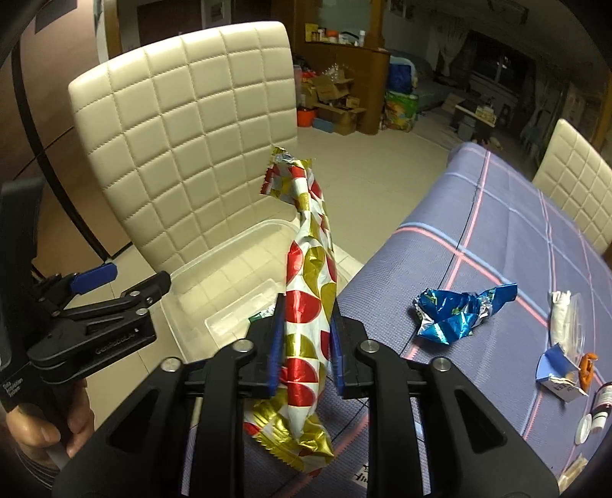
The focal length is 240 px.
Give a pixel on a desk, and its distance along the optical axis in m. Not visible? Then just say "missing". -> (x=497, y=238), 0.219 m
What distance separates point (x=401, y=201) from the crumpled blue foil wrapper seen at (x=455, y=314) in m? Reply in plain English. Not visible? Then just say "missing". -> About 1.449 m apart.
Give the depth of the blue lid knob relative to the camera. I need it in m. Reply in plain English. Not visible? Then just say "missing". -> missing
